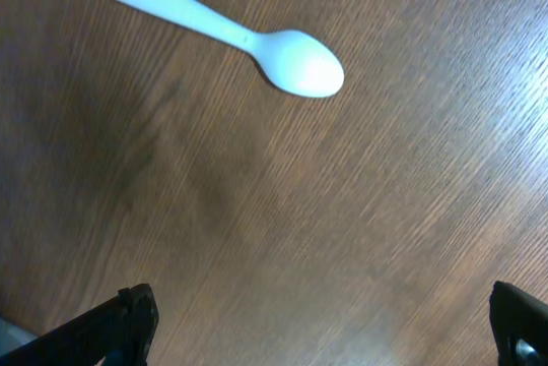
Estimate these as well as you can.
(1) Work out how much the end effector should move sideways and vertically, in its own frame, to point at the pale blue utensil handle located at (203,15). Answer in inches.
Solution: Shift 2.6 in to the left and 3.1 in up.
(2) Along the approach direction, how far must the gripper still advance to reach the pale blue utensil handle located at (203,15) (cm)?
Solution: That'd be 14.3 cm.
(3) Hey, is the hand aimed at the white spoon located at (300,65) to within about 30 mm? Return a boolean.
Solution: false
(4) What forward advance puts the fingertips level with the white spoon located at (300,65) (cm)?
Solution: Looks like 12.8 cm.
